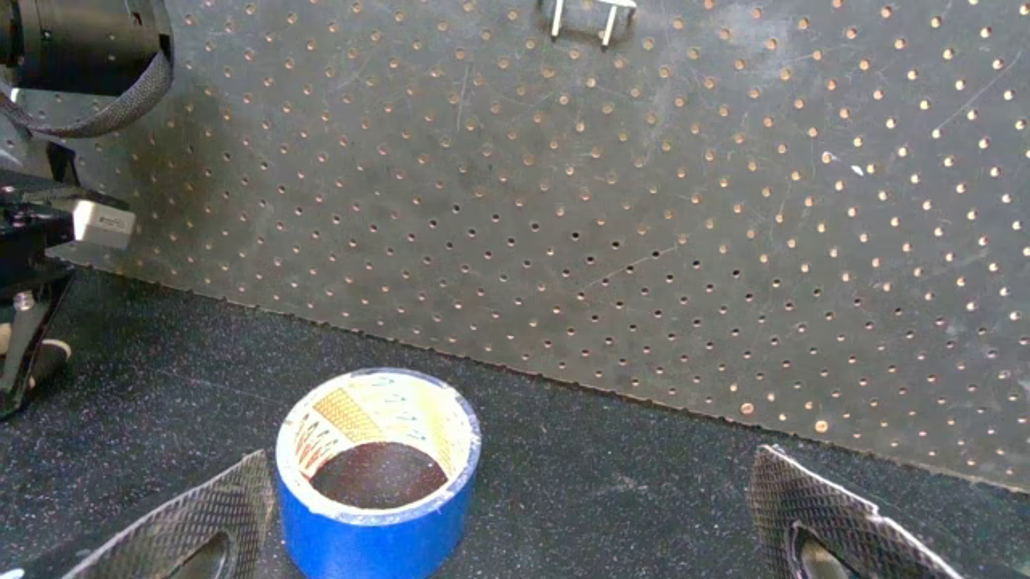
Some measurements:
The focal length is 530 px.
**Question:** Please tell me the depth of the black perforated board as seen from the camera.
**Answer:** About 313 mm.

